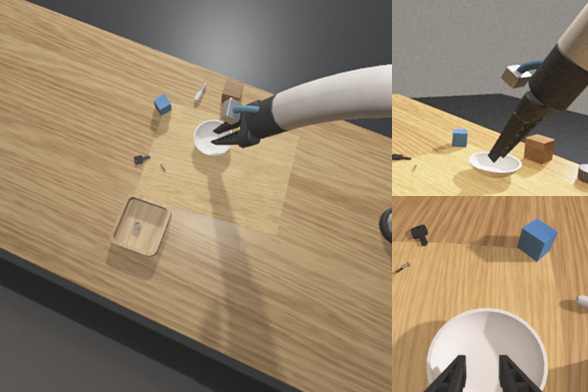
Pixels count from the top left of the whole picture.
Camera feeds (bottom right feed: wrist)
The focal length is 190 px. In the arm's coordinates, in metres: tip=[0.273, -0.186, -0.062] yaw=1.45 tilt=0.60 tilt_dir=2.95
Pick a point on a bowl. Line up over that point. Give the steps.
Bowl: pixel (482, 358)
Where the gripper would land if it went straight down: (480, 371)
Error right in the picture ≈ 0.001 m
Error up in the picture ≈ 0.011 m
Picture right, in the arm's axes = (cos(yaw), sin(yaw)) = (cos(1.45), sin(1.45)) = (0.121, 0.993)
Picture up, in the arm's axes = (-sin(yaw), cos(yaw)) = (-0.993, 0.121)
Move = error right × picture right + error up × picture up = 0.001 × (0.121, 0.993) + 0.011 × (-0.993, 0.121) = (-0.011, 0.002) m
Goal = tip + move = (0.273, -0.186) + (-0.011, 0.002) = (0.262, -0.184) m
Distance to move = √((-0.011)² + 0.002²) = 0.011 m
Lined up before moving (within 0.02 m)? 0.011 < 0.02, so yes
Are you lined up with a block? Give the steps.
Block: pixel (536, 239)
Where the gripper would land if it went straight down: (480, 371)
Error right in the picture ≈ 0.060 m
Error up in the picture ≈ 0.129 m
Picture right, in the arm's axes = (cos(yaw), sin(yaw)) = (cos(1.45), sin(1.45)) = (0.121, 0.993)
Picture up, in the arm's axes = (-sin(yaw), cos(yaw)) = (-0.993, 0.121)
Move = error right × picture right + error up × picture up = 0.060 × (0.121, 0.993) + 0.129 × (-0.993, 0.121) = (-0.121, 0.075) m
Goal = tip + move = (0.273, -0.186) + (-0.121, 0.075) = (0.152, -0.111) m
Distance to move = √((-0.121)² + 0.075²) = 0.142 m
Lined up (within 0.02 m)? 0.142 ≥ 0.02, so no
